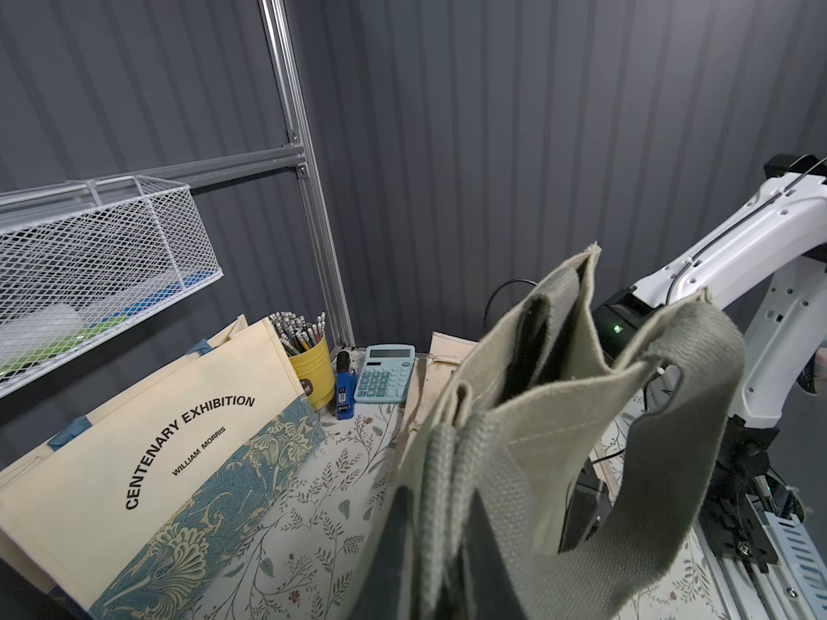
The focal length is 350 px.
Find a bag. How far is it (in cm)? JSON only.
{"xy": [119, 515], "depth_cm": 40.3}
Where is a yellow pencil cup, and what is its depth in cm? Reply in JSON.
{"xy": [312, 365], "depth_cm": 64.7}
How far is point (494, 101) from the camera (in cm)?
63.7
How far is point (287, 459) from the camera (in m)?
0.60
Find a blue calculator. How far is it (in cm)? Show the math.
Position in the image: (388, 365)
Edges: (378, 402), (391, 344)
Size in pixels = sqrt((391 - 378)^2 + (402 - 344)^2) = 59 px
Real size: about 14.0 cm
Depth = focal length * real size / size in pixels = 350 * 14.0 / 59 = 83.1 cm
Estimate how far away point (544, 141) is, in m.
0.65
